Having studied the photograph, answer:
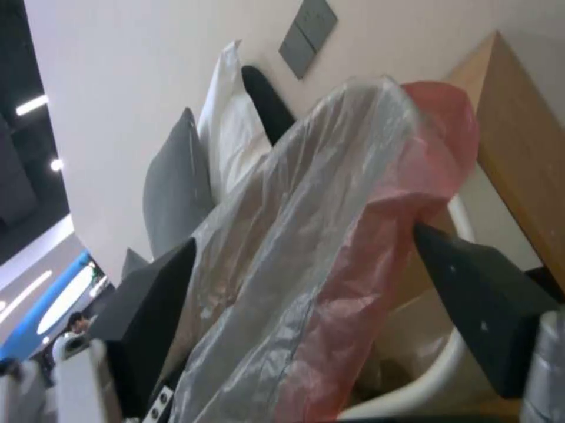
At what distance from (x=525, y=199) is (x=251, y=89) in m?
0.720

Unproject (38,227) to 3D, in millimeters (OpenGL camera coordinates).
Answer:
(-4039, -164, -4714)

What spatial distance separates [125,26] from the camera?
47.43 inches

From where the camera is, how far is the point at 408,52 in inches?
25.65

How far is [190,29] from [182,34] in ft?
0.169

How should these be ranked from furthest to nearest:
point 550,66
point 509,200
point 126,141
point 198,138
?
point 126,141, point 198,138, point 550,66, point 509,200

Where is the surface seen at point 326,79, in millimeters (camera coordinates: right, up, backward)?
(124, 280, -795)

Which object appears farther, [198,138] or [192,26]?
[192,26]

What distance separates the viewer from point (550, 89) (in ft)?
1.783

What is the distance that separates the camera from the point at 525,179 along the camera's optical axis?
0.379 metres

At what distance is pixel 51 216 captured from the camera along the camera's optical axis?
15.762 feet

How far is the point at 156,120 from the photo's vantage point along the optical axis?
4.603 feet

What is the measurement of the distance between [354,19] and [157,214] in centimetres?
64.0

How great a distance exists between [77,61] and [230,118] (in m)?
1.271

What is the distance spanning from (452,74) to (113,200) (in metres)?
2.293

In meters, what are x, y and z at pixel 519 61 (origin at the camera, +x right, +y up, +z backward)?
(0.460, 0.222, -0.549)

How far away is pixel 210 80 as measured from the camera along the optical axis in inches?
41.74

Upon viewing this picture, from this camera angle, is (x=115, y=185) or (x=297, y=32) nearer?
(x=297, y=32)

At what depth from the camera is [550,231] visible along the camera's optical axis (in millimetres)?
373

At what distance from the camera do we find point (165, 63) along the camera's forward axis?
3.816 feet

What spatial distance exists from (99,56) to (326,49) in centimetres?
127.9

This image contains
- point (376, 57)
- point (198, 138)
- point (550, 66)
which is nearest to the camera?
point (550, 66)

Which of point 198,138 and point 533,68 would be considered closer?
point 533,68
